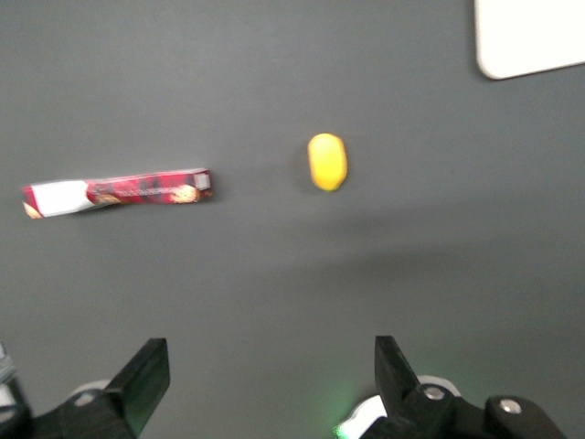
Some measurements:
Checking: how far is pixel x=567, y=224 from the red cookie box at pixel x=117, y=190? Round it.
70 centimeters.
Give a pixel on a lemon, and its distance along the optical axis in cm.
x=327, y=163, 51 centimeters
